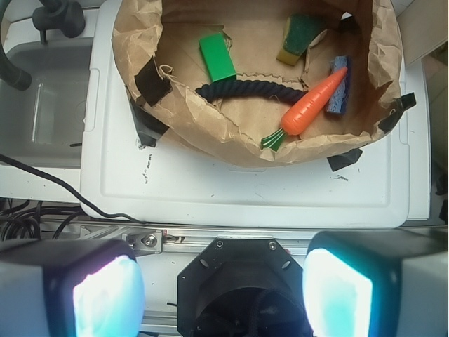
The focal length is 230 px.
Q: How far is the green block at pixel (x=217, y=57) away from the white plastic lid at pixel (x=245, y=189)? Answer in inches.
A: 6.3
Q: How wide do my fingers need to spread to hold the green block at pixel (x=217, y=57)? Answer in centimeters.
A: 3.1
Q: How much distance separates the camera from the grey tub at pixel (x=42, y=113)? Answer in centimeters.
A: 37.1
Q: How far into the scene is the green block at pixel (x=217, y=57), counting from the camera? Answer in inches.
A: 10.7
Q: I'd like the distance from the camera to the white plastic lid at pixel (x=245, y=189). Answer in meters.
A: 0.282
